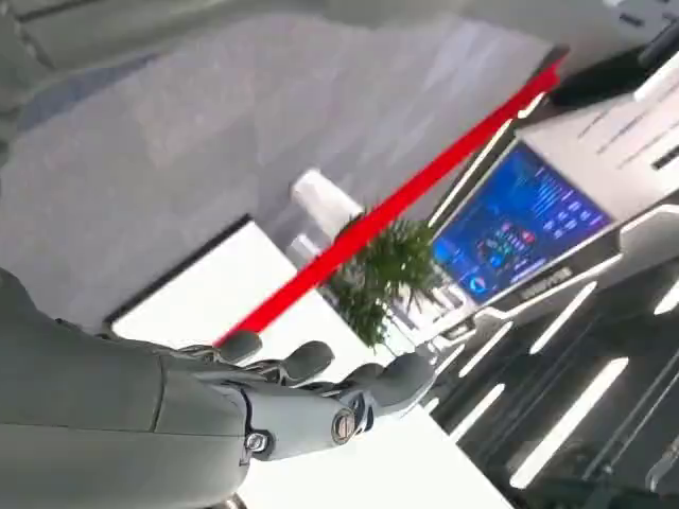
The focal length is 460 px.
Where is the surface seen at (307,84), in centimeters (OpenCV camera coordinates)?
(-15.8, -81.0, 217.9)

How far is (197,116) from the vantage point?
1.77 m

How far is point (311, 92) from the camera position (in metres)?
2.28

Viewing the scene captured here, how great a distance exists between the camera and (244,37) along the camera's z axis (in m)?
1.63

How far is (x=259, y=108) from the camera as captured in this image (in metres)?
2.05

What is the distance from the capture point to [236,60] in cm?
169.5

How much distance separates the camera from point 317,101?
94.17 inches

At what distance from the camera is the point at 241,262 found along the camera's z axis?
2.81m

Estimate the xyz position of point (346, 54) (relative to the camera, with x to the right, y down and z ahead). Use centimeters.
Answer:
(2.8, -97.1, 223.8)

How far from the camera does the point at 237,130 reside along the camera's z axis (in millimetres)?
2045

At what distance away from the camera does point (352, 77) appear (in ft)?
8.08

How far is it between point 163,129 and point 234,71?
35.3cm

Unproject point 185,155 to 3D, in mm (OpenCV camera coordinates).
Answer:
(-656, -421, 1896)
